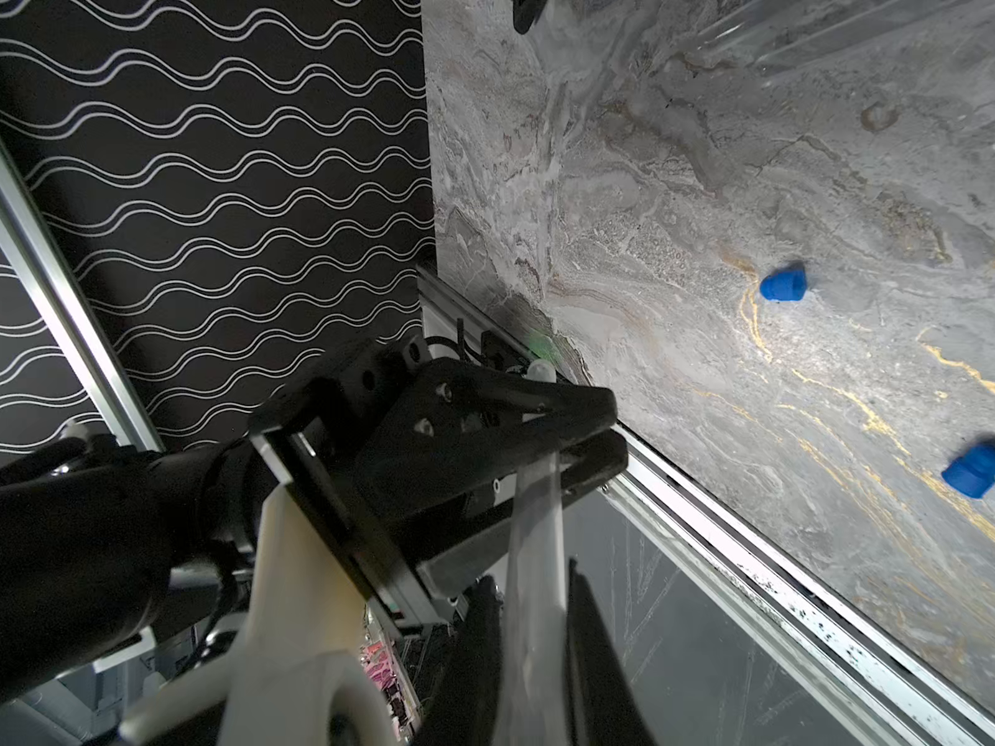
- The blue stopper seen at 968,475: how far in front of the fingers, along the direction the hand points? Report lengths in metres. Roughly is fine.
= 0.09
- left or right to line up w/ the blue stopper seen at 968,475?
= right
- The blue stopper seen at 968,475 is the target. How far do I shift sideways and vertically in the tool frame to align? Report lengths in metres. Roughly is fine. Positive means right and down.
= 0.19, 0.04
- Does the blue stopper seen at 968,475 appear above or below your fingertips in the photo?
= above
